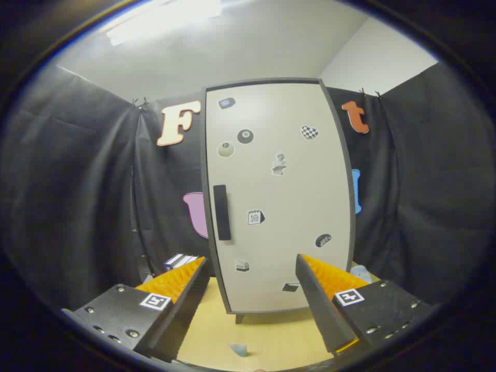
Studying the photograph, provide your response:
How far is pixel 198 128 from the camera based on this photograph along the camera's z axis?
2.944 feet

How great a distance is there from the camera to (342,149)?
14.66 inches

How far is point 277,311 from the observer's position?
1.264ft

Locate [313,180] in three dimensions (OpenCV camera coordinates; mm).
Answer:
(155, -17, 382)

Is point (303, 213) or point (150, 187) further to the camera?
point (150, 187)

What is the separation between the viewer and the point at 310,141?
1.258 feet

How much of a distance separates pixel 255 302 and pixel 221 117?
2.004 feet

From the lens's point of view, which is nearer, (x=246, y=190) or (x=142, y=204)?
(x=246, y=190)

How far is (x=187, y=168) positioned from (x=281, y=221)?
2.279 ft

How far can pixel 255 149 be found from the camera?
1.307 feet

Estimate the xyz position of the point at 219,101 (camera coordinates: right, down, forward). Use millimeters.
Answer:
(-79, -269, 413)

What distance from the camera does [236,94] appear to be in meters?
0.408

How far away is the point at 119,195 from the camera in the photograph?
2.659 feet

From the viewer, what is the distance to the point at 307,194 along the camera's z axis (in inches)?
15.09

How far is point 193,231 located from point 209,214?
0.589 metres

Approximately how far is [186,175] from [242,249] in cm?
65.8
